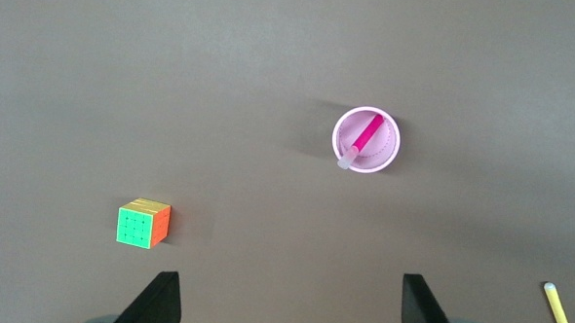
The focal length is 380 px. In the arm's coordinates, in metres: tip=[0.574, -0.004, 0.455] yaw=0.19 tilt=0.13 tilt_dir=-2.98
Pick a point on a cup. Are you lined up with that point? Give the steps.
Cup: pixel (391, 151)
Where the gripper would land: (346, 168)
Error right in the picture ≈ 0.068 m
Error up in the picture ≈ 0.034 m
Picture right, in the arm's axes = (cos(yaw), sin(yaw)) = (cos(0.19), sin(0.19)) = (0.982, 0.189)
Picture up, in the arm's axes = (-sin(yaw), cos(yaw)) = (-0.189, 0.982)
Move = error right × picture right + error up × picture up = 0.068 × (0.982, 0.189) + 0.034 × (-0.189, 0.982) = (0.060, 0.046) m
Goal = tip + move = (0.574, -0.004) + (0.060, 0.046) = (0.634, 0.042) m
Length of the move = √(0.060² + 0.046²) = 0.076 m
Lined up (within 0.02 m)? 0.076 ≥ 0.02, so no
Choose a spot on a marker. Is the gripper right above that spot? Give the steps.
Marker: pixel (367, 132)
Where the gripper would land: (346, 168)
Error right in the picture ≈ 0.036 m
Error up in the picture ≈ 0.059 m
Picture right, in the arm's axes = (cos(yaw), sin(yaw)) = (cos(0.19), sin(0.19)) = (0.982, 0.189)
Picture up, in the arm's axes = (-sin(yaw), cos(yaw)) = (-0.189, 0.982)
Move = error right × picture right + error up × picture up = 0.036 × (0.982, 0.189) + 0.059 × (-0.189, 0.982) = (0.024, 0.065) m
Goal = tip + move = (0.574, -0.004) + (0.024, 0.065) = (0.598, 0.061) m
Length of the move = √(0.024² + 0.065²) = 0.069 m
Lined up (within 0.02 m)? 0.069 ≥ 0.02, so no
